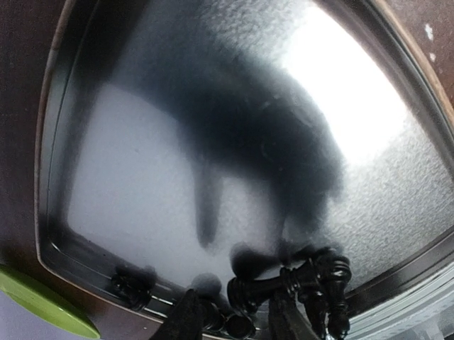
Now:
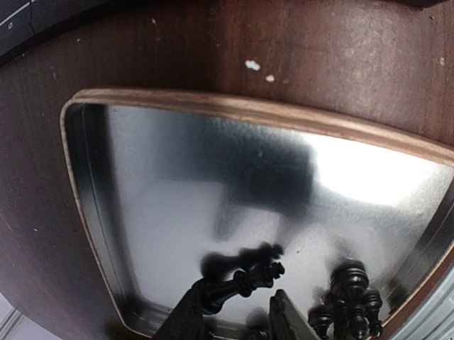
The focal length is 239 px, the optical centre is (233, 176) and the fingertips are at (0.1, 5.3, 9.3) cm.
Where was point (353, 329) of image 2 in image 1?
[336, 328]
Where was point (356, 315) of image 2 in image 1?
[340, 313]
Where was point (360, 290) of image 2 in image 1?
[344, 286]
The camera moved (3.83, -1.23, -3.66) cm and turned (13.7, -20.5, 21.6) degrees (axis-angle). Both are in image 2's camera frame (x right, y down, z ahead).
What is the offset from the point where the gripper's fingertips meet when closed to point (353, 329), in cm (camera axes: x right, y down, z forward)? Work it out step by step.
In image 1: (336, 328)
Lens distortion: too large to triangulate
Depth by eye ≈ 8.1 cm
Right of the camera ≈ 5.2 cm
Down from the camera ≈ 6.7 cm
From the fingertips = (right, down, depth) - fingertips = (5.2, 6.7, 8.1) - (0.1, 5.3, 9.3) = (5.1, 1.4, -1.2) cm
Between the fingers? no
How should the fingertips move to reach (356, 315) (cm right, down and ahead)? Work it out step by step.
In image 1: (340, 313)
Lens distortion: too large to triangulate
Depth by eye ≈ 8.4 cm
Right of the camera ≈ 5.5 cm
Down from the camera ≈ 6.2 cm
From the fingertips = (right, down, depth) - fingertips = (5.5, 6.2, 8.4) - (0.1, 5.3, 9.3) = (5.4, 0.9, -0.9) cm
Between the fingers? no
